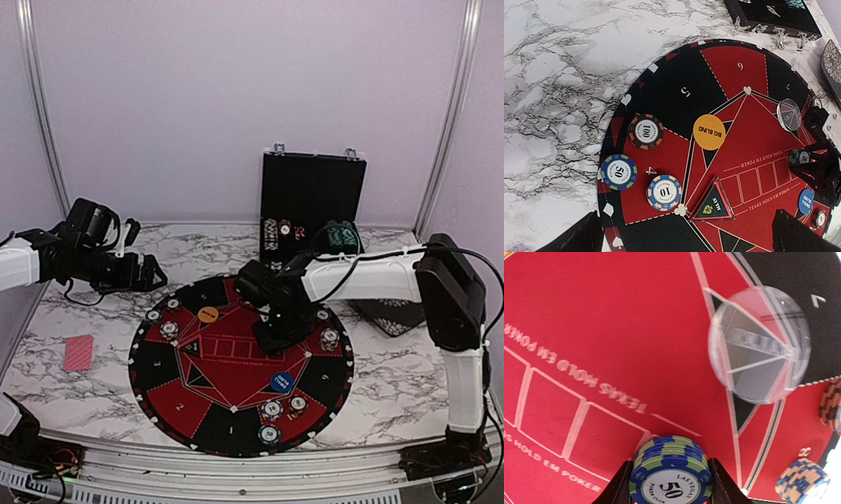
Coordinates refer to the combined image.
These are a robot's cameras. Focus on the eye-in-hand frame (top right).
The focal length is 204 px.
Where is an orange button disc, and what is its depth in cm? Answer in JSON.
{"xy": [708, 132], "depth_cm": 27.1}
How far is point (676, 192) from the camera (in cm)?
22.7
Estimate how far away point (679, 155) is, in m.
0.253
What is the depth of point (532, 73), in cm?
20.7
